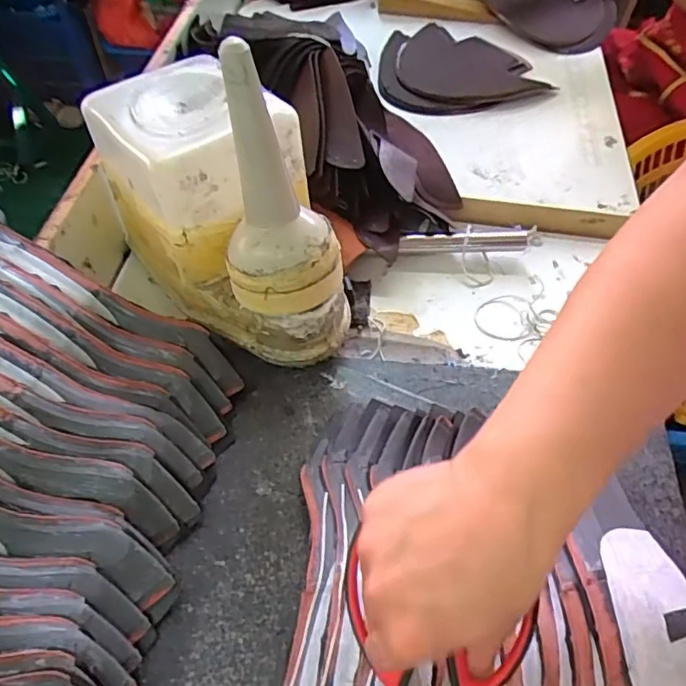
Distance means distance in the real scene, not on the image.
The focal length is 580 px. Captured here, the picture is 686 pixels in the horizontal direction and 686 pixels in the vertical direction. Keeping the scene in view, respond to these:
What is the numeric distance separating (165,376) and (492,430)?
0.280 m

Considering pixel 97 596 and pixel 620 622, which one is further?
pixel 97 596

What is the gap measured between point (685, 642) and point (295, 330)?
1.082 feet

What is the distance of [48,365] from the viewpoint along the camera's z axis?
41.2 cm

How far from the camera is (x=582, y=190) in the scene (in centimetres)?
64.6

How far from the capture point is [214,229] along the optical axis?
0.485 meters

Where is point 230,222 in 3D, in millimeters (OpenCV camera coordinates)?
(-95, -102, 490)

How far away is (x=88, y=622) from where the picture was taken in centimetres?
36.4

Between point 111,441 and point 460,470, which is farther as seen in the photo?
point 111,441

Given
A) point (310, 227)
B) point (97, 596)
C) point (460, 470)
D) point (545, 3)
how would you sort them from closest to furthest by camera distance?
point (460, 470)
point (97, 596)
point (310, 227)
point (545, 3)

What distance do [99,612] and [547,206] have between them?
57.1cm

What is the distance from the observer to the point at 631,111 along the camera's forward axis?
39.90 inches

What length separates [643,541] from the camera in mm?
395

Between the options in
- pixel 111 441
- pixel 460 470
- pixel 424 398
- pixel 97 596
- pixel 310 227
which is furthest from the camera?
pixel 424 398

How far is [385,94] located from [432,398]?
0.460 meters

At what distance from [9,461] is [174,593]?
0.139m

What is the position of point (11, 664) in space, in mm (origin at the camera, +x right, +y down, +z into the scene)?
(-190, 184, 332)

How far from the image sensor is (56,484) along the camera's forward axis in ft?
1.286

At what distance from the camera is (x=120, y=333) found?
1.514 feet

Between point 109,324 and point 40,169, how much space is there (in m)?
1.841

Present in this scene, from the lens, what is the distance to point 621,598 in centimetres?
35.0

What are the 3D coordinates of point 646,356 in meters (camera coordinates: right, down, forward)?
(0.147, 0.006, 0.281)

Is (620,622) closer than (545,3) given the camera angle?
Yes
